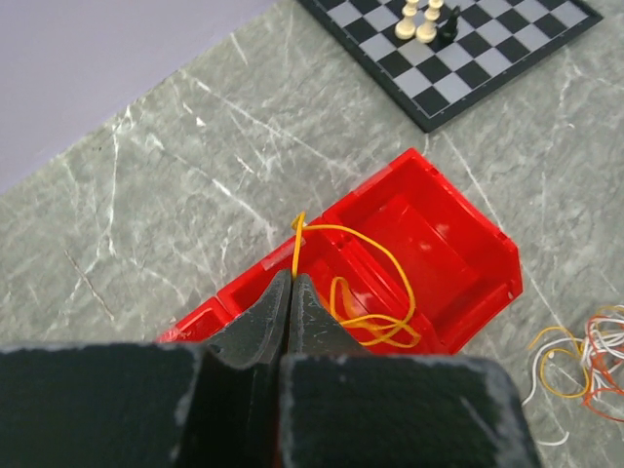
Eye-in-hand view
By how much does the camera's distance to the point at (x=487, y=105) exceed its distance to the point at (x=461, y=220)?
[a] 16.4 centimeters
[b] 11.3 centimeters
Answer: b
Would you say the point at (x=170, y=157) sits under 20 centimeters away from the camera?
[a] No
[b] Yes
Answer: a
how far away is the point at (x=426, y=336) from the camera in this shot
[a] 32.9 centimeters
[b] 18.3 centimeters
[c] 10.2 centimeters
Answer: a
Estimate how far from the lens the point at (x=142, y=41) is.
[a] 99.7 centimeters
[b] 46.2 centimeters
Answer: b
